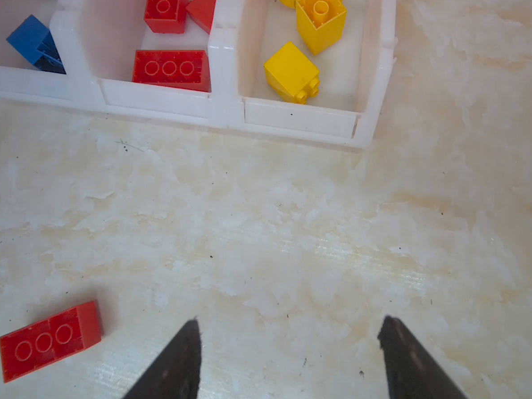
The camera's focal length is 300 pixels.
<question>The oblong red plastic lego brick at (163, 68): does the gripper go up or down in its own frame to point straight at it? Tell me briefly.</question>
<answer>The gripper should go up.</answer>
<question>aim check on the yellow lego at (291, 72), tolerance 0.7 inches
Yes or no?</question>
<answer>no</answer>
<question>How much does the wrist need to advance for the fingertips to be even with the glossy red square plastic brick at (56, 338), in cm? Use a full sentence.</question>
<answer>The remaining forward travel before the fingers are even with the glossy red square plastic brick at (56, 338) is 9 centimeters.</answer>
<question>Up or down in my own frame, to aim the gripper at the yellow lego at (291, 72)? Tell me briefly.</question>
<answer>It's up.</answer>
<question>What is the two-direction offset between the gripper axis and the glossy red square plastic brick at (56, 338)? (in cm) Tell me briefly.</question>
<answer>Move 18 centimeters left and 13 centimeters down.</answer>
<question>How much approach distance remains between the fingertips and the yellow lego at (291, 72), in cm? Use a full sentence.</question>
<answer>To be level with the yellow lego at (291, 72), the gripper must still advance 20 centimeters.</answer>
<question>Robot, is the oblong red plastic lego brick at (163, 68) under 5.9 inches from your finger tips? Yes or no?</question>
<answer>no</answer>
